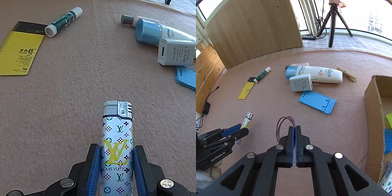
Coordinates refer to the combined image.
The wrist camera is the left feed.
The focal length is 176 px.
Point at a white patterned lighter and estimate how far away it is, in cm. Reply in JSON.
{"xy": [117, 150], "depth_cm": 11.7}
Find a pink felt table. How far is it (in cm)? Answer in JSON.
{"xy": [30, 122], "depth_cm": 14.7}
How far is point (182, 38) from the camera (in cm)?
24.2
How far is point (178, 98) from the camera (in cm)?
21.1
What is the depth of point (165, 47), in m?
0.21
